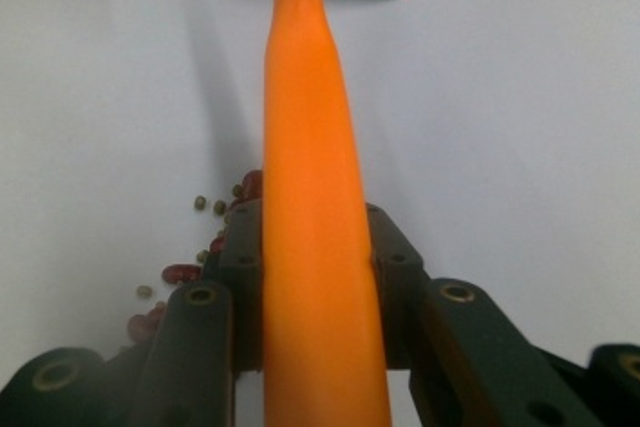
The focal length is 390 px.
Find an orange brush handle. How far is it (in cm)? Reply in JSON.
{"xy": [324, 346], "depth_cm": 6.9}
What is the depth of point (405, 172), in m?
0.179
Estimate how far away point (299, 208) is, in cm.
8.5
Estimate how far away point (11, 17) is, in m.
0.215
